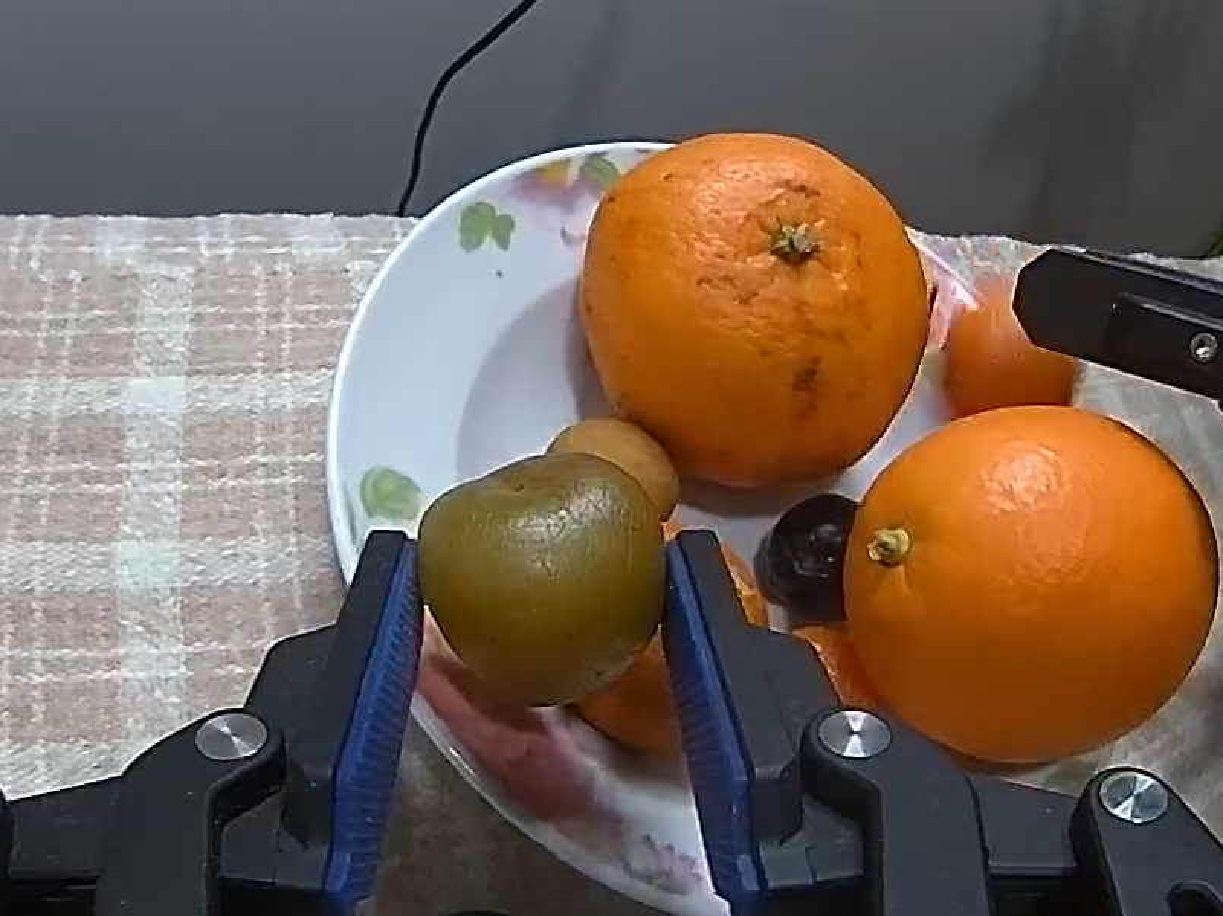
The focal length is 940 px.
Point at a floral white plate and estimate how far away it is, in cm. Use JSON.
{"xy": [463, 359], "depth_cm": 18.1}
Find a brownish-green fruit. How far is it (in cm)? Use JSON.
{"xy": [539, 559], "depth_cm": 10.8}
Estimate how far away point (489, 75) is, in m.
0.383
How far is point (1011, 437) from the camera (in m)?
0.138
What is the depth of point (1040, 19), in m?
0.428
